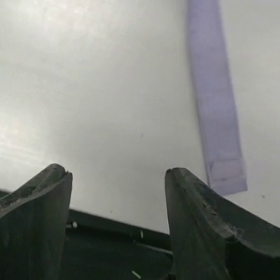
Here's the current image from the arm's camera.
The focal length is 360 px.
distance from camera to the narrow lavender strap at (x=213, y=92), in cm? Its depth is about 27.7 centimetres.
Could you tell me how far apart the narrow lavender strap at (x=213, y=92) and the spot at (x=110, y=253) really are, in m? Just about 0.150 metres.
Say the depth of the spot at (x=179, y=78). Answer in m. 0.272 metres.
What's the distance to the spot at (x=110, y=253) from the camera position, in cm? Somewhere near 28.8 centimetres.
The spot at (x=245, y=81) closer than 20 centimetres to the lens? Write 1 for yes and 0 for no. 0
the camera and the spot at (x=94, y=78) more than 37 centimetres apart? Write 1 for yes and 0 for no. 0
